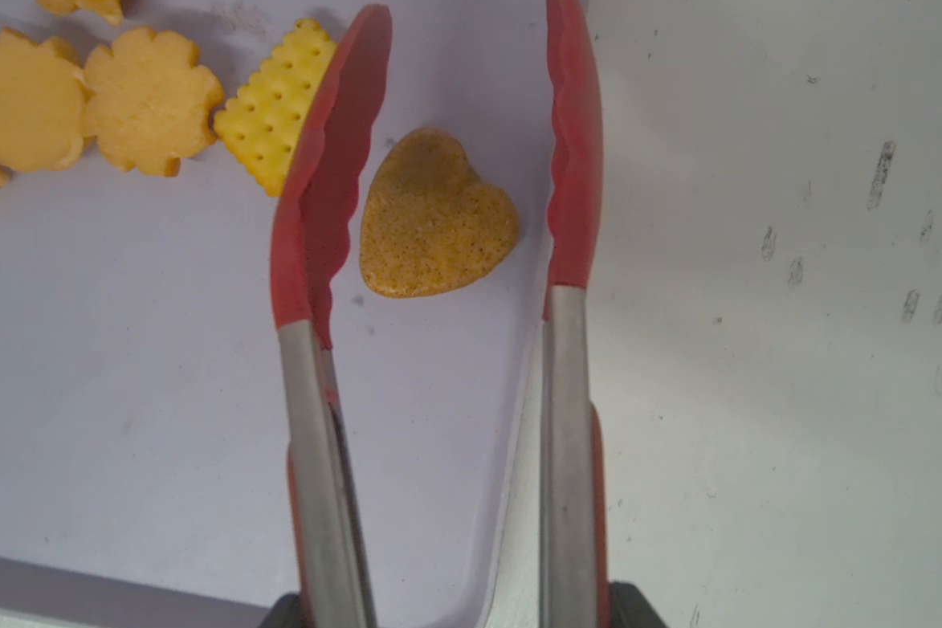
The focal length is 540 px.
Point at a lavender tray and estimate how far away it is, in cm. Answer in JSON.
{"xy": [30, 395], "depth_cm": 18.9}
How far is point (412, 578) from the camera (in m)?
0.187
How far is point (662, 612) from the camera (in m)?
0.186
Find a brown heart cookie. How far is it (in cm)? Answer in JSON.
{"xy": [436, 221], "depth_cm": 17.0}
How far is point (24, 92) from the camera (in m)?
0.169
